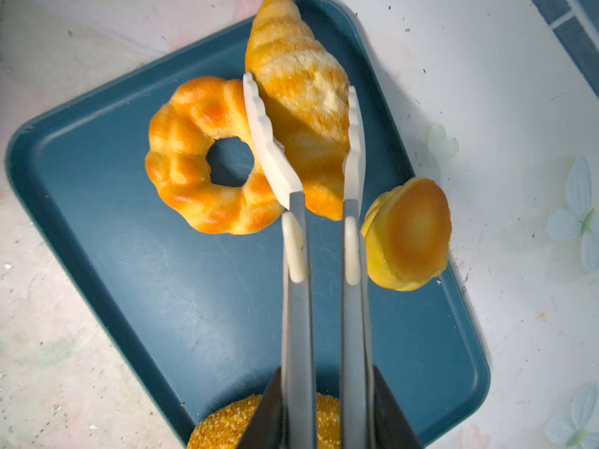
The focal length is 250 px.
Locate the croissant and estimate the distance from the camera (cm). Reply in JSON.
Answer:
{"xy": [302, 92], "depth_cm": 14.2}

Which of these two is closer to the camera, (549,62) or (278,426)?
(278,426)

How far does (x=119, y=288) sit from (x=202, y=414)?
121 mm

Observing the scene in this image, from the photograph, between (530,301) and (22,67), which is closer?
(22,67)

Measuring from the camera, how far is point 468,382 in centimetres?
23.9

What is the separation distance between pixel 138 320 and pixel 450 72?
32.9 centimetres

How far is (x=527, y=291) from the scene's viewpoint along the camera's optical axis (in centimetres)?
23.6

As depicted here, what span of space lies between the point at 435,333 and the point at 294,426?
0.224 m

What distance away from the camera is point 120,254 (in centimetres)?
21.0

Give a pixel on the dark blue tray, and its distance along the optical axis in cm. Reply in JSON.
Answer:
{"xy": [175, 311], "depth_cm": 21.4}

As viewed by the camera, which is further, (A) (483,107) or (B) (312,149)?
(A) (483,107)

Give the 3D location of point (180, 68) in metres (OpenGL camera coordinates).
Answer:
(-0.087, 0.108, -0.202)

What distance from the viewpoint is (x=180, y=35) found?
0.204 meters

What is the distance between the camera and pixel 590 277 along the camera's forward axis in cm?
24.0

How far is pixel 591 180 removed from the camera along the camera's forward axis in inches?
9.18

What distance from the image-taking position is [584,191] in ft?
0.766

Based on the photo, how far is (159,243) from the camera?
0.210 m

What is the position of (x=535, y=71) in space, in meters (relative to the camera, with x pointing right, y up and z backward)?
(0.222, 0.135, -0.222)

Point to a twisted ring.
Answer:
(191, 155)

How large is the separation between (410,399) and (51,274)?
32.6 centimetres

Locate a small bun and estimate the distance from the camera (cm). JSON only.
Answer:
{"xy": [409, 233], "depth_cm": 15.9}
